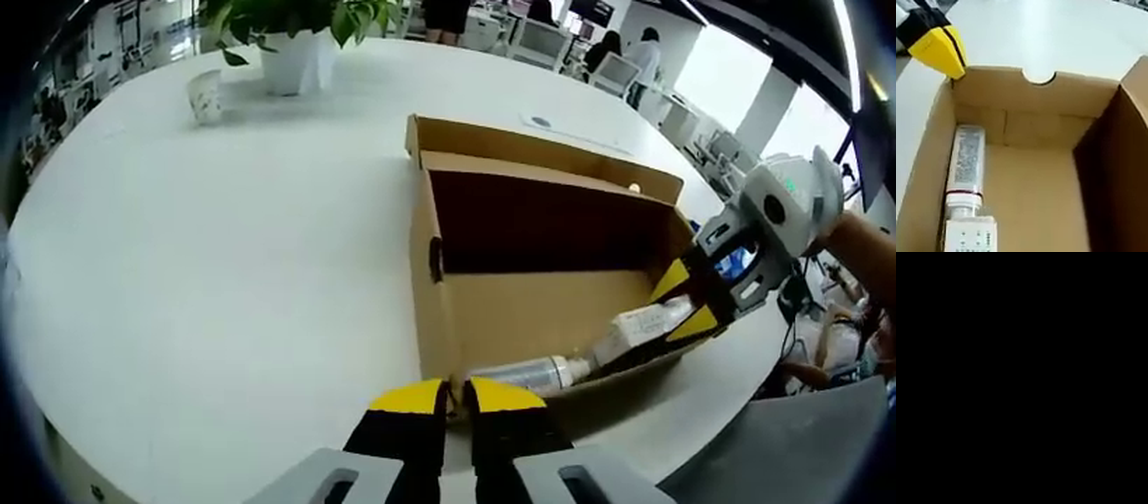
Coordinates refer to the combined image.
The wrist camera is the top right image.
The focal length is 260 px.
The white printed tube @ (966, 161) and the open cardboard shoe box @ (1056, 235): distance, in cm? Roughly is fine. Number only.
10
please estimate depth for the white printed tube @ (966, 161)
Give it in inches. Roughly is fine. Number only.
8
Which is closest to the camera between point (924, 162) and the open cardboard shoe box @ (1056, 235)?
point (924, 162)
